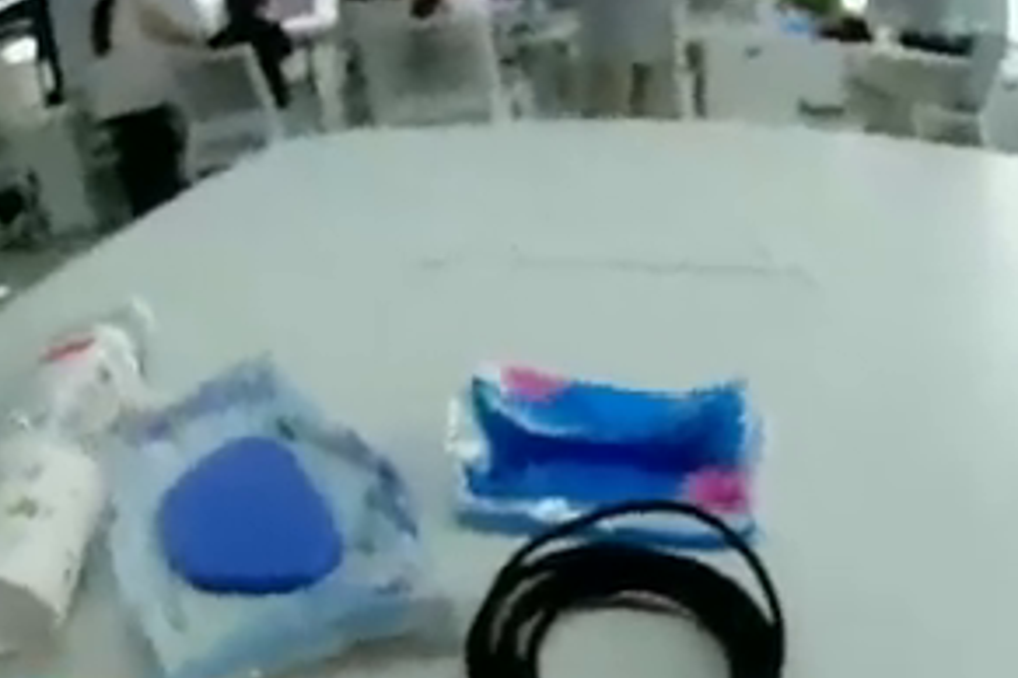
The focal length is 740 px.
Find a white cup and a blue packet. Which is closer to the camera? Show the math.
White cup: pixel (15, 585), depth ≈ 24.1 cm
Blue packet: pixel (543, 445), depth ≈ 32.2 cm
Depths: 24.1 < 32.2
Closer: white cup
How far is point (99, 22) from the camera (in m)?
2.620
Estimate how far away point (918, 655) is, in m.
0.219
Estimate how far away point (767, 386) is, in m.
0.376
